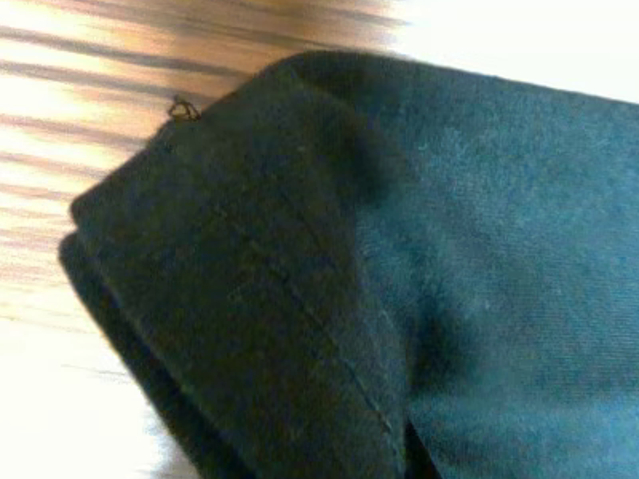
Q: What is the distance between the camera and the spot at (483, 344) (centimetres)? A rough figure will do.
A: 10 centimetres
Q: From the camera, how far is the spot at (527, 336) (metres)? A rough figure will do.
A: 0.10 metres
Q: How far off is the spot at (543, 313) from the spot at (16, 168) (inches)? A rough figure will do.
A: 4 inches
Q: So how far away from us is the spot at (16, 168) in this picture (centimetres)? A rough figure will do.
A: 10 centimetres
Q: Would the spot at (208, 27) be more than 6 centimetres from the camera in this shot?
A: Yes
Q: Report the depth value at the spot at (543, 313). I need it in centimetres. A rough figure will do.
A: 10 centimetres
